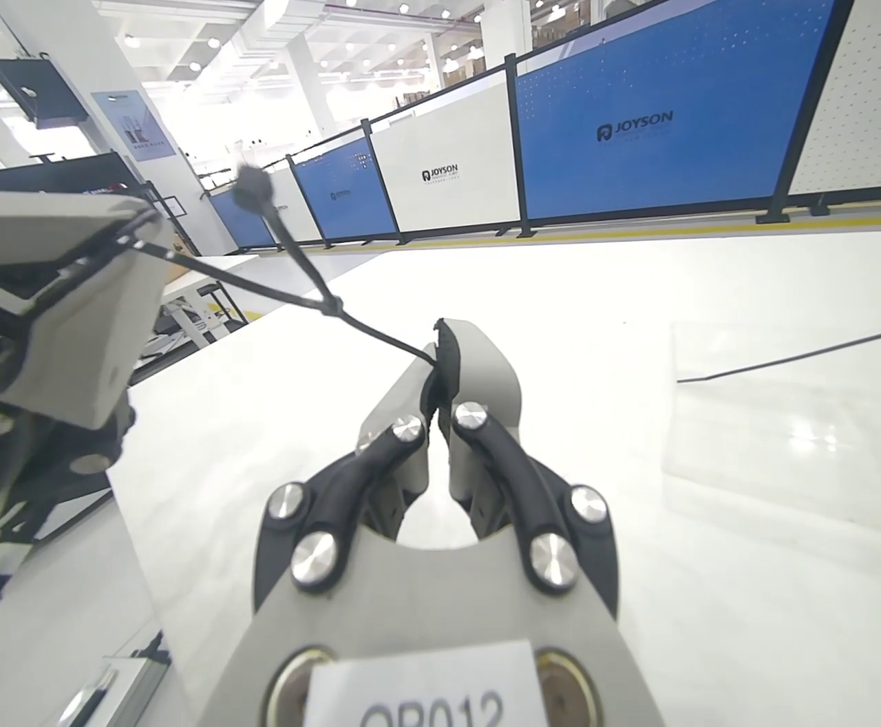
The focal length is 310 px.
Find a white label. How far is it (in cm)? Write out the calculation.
Pixel: (475, 685)
Opposite edges: (310, 683), (538, 683)
Span in pixels = 538 - 310 = 228 px
True span ~ 3.2 cm
Depth = focal length * true span / span in pixels = 310 * 3.2 / 228 = 4.4 cm
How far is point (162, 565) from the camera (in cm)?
20.0
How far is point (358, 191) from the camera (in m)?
2.69
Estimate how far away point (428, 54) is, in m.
4.43
